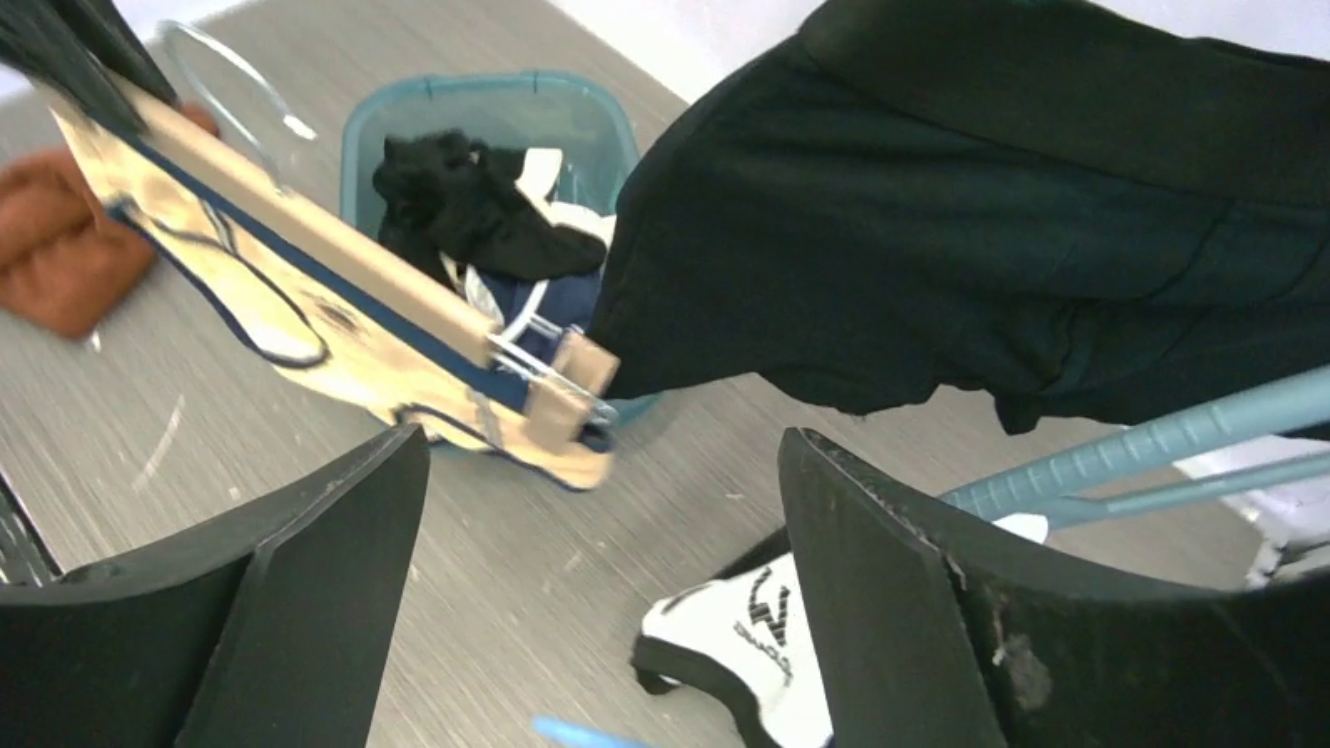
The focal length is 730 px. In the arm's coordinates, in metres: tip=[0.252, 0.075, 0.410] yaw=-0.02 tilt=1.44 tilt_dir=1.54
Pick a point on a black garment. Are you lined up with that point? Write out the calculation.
Black garment: at (1003, 206)
Going straight down, the gripper lands at: (539, 699)
Gap right in the image ≈ 0.130 m
Gap up in the image ≈ 0.099 m
Image right, in the arm's axes = (cos(yaw), sin(yaw)) = (cos(-0.02), sin(-0.02)) = (1.000, -0.020)
Image up, in the arm's axes = (-sin(yaw), cos(yaw)) = (0.020, 1.000)
Move = gap right * image right + gap up * image up = 0.130 * (1.000, -0.020) + 0.099 * (0.020, 1.000) = (0.132, 0.096) m
Goal = tip + move = (0.252, 0.075) + (0.132, 0.096) = (0.384, 0.171) m
Length of the move = sqrt(0.132^2 + 0.096^2) = 0.163 m
Lined up (within 0.02 m)? 0.163 >= 0.02, so no
